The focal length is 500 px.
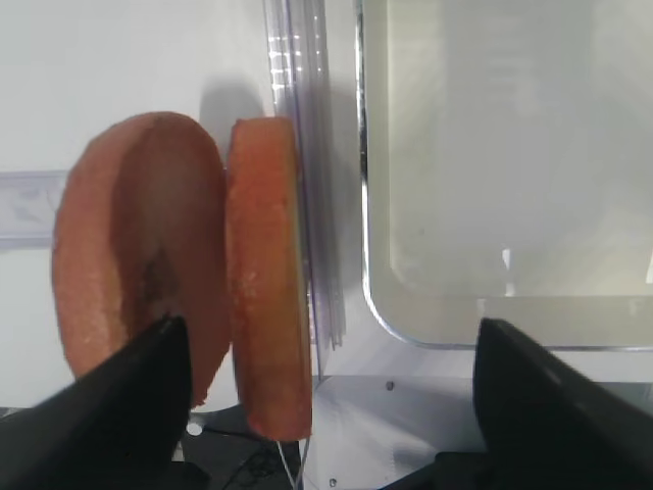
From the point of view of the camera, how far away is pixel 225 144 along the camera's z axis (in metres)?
0.20

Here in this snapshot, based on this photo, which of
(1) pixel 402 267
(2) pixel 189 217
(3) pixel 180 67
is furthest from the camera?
(1) pixel 402 267

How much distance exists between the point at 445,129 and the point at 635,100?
0.07 m

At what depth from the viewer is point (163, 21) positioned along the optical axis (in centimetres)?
18.7

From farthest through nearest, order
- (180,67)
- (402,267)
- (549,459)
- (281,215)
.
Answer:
(402,267) → (180,67) → (281,215) → (549,459)

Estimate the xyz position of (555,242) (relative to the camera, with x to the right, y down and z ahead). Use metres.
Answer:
(0.092, 0.008, 0.203)

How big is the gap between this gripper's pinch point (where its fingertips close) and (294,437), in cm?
3.2

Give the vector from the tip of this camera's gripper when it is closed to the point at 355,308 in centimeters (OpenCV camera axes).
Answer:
(1.1, 1.1, 10.3)

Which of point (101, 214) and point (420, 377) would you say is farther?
point (420, 377)

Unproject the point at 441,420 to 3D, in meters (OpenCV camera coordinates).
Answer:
(0.117, 0.203, 0.517)

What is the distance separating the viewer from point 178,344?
11.1 centimetres

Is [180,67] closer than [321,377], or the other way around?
[180,67]

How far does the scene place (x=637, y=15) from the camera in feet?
0.56

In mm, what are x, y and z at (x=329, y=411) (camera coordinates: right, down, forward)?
(1, 202, 534)

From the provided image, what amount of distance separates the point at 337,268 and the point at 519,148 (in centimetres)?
8.8

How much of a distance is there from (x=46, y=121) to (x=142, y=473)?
16.3 cm

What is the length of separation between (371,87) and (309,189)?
0.155ft

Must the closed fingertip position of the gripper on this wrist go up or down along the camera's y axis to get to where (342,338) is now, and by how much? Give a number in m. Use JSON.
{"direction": "down", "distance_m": 0.026}

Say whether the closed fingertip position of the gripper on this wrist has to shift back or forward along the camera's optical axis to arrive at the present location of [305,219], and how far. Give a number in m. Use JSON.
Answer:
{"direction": "forward", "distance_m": 0.088}

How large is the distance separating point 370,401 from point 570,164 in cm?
39.2

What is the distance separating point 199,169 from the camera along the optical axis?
0.542 ft

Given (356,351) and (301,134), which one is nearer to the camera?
(301,134)

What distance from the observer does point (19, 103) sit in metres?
0.20

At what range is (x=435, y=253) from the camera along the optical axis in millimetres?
211

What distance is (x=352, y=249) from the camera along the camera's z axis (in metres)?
0.21

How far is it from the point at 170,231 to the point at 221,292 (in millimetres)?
43

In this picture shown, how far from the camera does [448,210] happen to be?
0.666 feet
